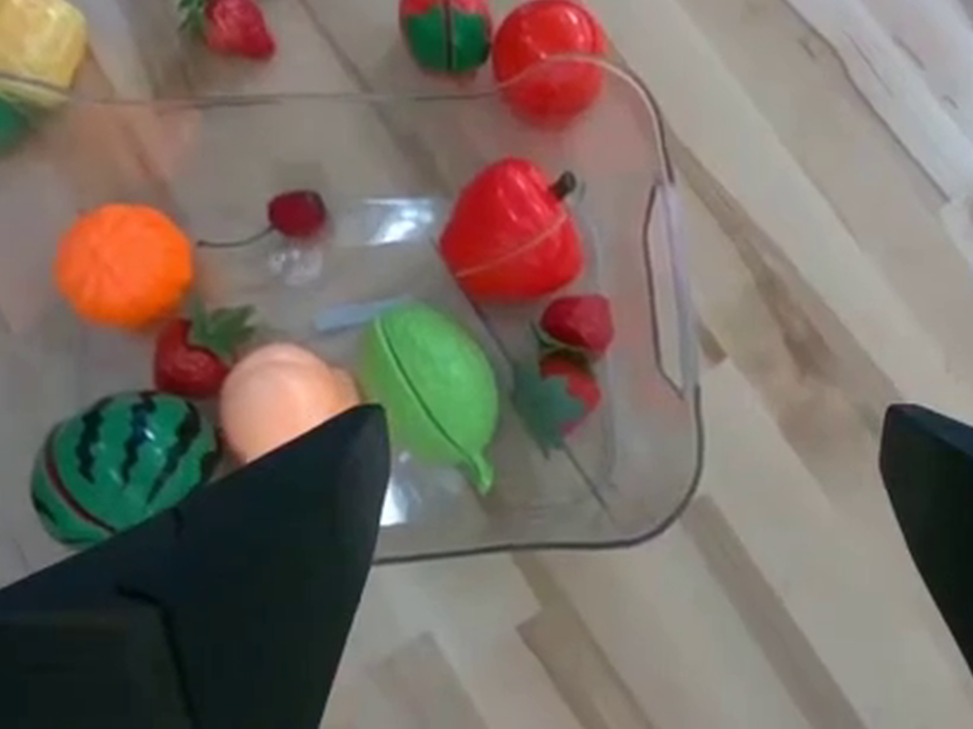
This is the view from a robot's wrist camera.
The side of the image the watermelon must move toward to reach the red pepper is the right.
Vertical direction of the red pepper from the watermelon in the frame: up
